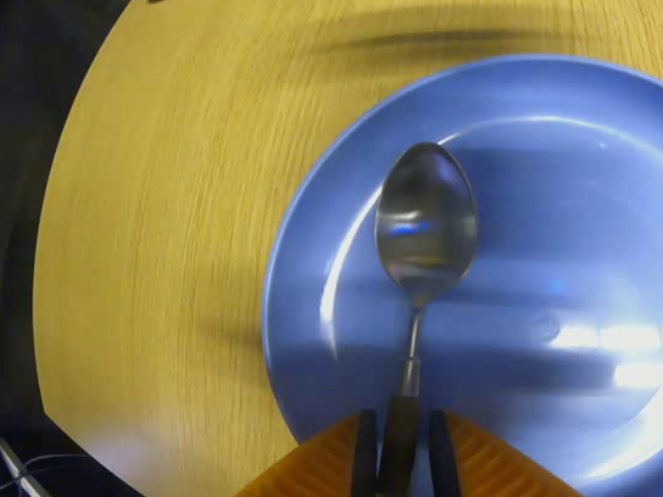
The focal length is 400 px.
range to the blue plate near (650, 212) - 0.115 m
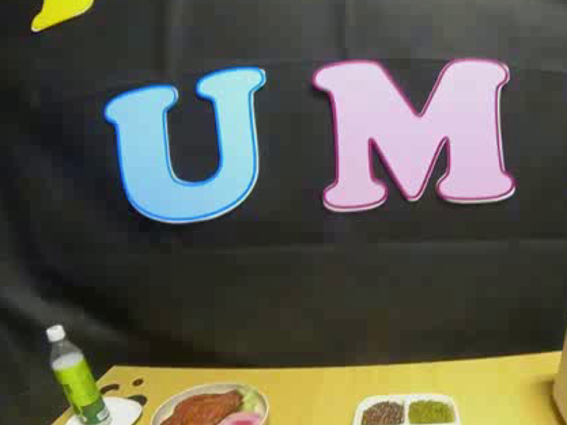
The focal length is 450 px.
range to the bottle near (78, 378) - 0.669 m
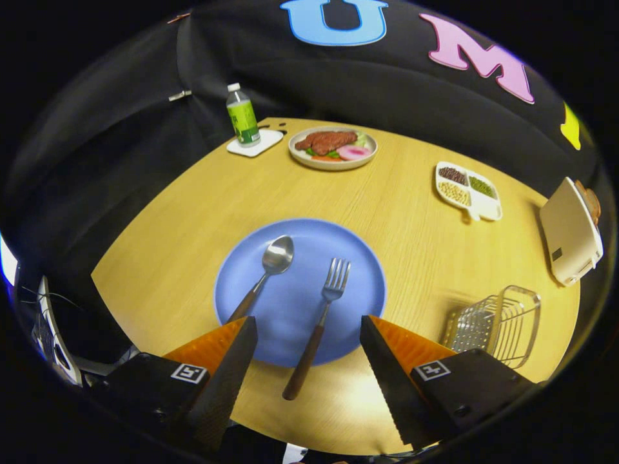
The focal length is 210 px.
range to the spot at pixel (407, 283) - 0.245 m
